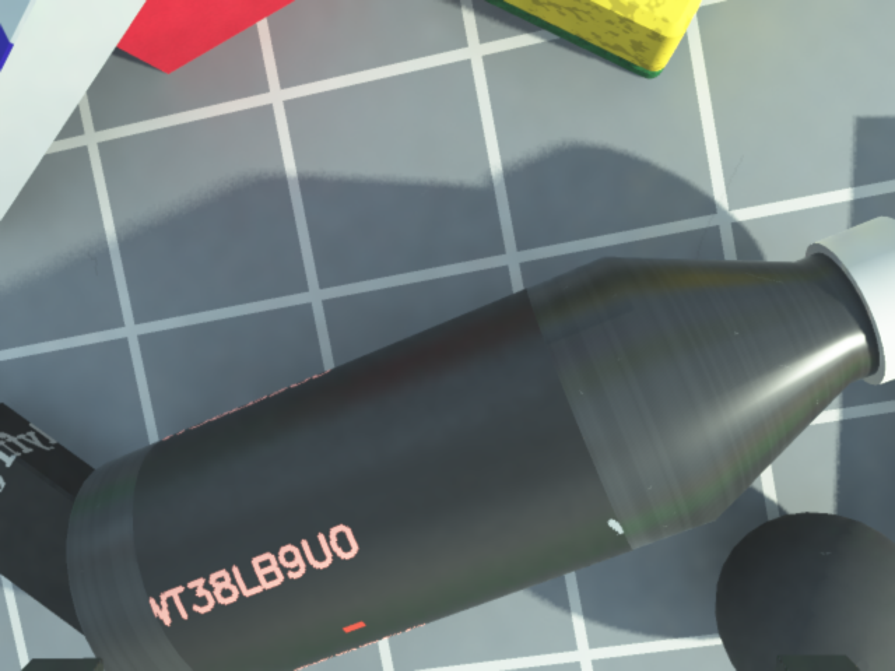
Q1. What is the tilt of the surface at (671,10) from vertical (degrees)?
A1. 90

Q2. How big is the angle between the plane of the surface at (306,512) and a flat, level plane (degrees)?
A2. 14

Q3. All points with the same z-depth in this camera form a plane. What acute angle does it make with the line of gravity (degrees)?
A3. 82

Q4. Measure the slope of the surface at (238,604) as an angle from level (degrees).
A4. 9

